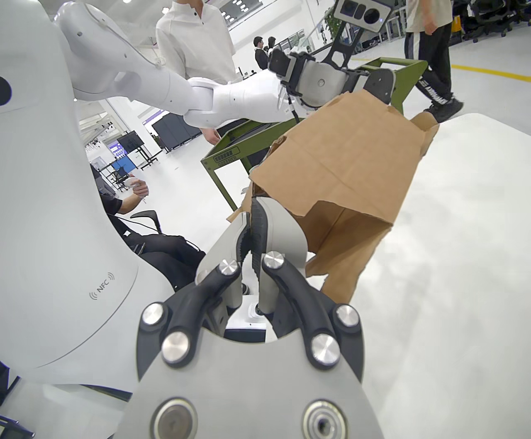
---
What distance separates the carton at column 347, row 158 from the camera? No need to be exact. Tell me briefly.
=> Close to 5 inches.
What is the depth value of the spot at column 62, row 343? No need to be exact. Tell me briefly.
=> Roughly 9 inches.
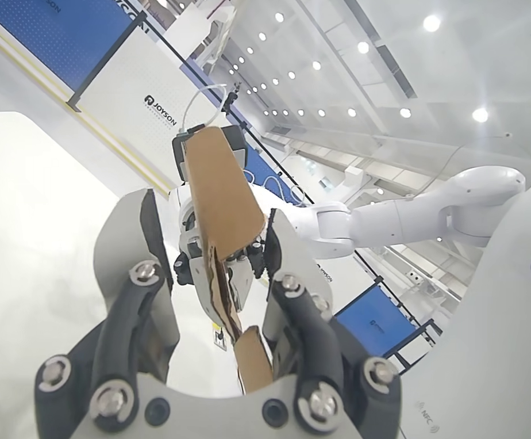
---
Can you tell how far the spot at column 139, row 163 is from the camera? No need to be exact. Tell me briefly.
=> Roughly 110 inches.
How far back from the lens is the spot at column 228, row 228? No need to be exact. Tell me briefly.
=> About 5 inches.
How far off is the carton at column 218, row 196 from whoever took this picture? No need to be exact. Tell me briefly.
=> It's roughly 5 inches from the lens.
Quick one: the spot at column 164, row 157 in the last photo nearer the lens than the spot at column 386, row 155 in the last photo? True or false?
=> true
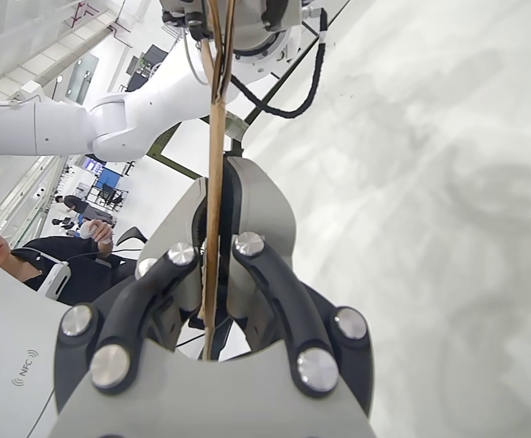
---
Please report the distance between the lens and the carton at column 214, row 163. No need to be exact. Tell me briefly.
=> It's 4 inches away.
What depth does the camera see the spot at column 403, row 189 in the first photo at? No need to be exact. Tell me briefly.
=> Estimated at 5 inches.
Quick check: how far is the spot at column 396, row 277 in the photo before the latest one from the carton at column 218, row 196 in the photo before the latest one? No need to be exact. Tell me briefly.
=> Somewhere around 236 inches.
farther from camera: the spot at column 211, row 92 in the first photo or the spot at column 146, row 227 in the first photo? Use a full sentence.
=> The spot at column 146, row 227 in the first photo lies farther out.
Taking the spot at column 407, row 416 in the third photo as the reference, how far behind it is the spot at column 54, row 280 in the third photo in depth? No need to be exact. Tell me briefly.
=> My estimate is 22 inches.
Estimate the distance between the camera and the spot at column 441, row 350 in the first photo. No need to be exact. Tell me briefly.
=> The depth is 9 inches.
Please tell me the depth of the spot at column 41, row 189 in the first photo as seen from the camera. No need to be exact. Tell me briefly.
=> The depth is 8 inches.
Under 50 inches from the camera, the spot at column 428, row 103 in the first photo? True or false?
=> false
